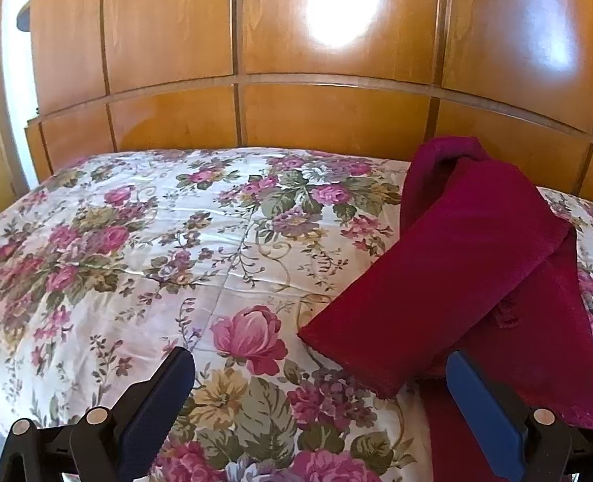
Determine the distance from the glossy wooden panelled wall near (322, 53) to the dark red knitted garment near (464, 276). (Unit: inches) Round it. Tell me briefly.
Straight line: 20 in.
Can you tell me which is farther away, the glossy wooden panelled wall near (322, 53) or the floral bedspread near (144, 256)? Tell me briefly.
Farther: the glossy wooden panelled wall
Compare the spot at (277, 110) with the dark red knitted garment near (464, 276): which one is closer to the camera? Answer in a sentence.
The dark red knitted garment near (464, 276) is the nearer one.
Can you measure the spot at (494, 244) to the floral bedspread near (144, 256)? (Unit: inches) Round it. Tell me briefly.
About 14 in.
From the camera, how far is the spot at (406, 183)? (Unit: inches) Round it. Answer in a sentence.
It's roughly 14 in from the lens.
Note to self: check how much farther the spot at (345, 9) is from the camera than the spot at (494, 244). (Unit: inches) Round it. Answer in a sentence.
The gap is 9 in.
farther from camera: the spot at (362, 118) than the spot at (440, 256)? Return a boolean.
True
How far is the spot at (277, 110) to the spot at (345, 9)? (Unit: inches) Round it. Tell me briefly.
approx 10 in
